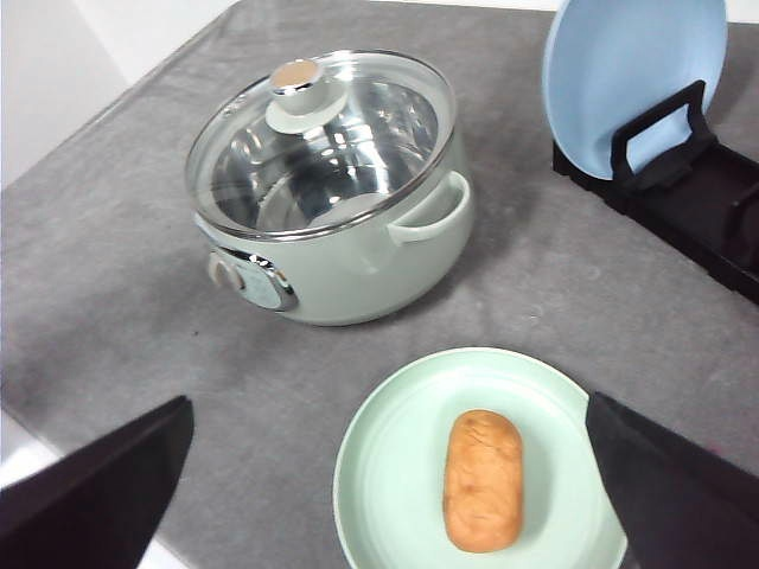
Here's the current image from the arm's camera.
Operator: With a gradient filter shading the upper part of the frame, which of the steamer or the potato receives heavier shading?
Robot: the steamer
Operator: Name the side of the potato where the steamer is, left or right.
Robot: left
Operator: If the potato were turned to face toward the steamer, which way would it face in the image, left or right?
Robot: left
